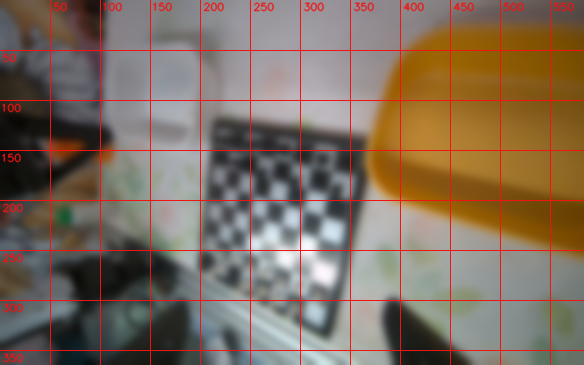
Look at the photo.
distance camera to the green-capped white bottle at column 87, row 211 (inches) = 20
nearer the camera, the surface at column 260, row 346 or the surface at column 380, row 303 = surface at column 380, row 303
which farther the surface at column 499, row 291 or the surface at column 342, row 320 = surface at column 342, row 320
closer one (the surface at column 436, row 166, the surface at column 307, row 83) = surface at column 436, row 166
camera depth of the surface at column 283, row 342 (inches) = 15
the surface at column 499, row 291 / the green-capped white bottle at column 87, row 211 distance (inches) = 31
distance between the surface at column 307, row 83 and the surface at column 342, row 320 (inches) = 14
